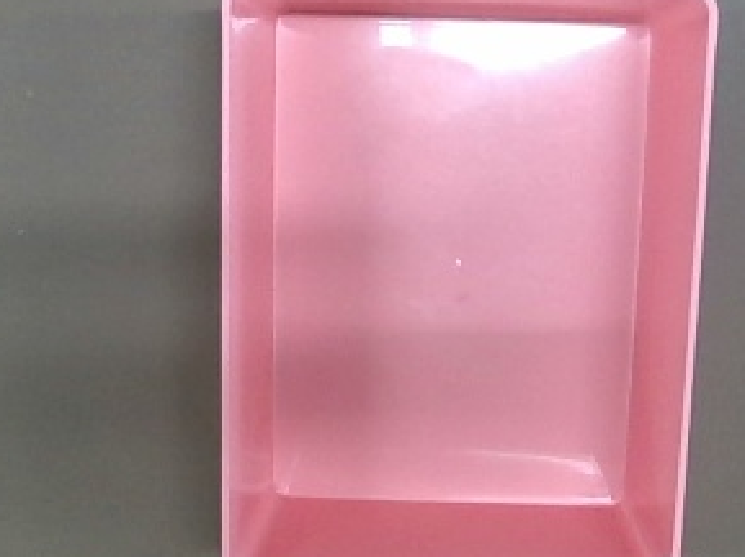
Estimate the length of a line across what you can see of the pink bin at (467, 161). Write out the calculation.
Physical size: about 24.3 cm
Opposite edges: (222, 281), (693, 295)
Apparent size = sqrt((693 - 222)^2 + (295 - 281)^2) = 471 px
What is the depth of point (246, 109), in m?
0.524
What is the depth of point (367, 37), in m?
0.583
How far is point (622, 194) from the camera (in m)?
0.594
